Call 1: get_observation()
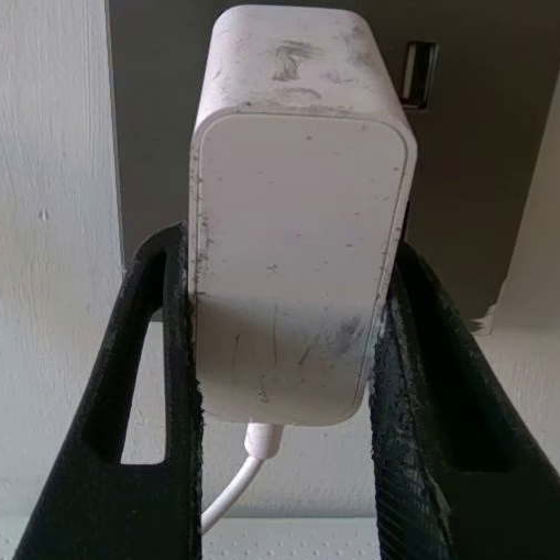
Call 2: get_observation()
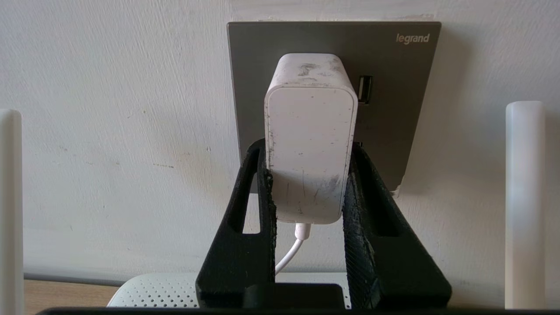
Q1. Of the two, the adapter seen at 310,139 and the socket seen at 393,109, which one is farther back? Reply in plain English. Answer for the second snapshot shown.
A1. Comparing how far the adapter seen at 310,139 and the socket seen at 393,109 are from the camera, the farther is the socket.

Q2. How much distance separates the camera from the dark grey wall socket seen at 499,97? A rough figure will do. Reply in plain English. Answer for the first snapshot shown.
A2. The estimated depth of the dark grey wall socket seen at 499,97 from the camera is 6 inches.

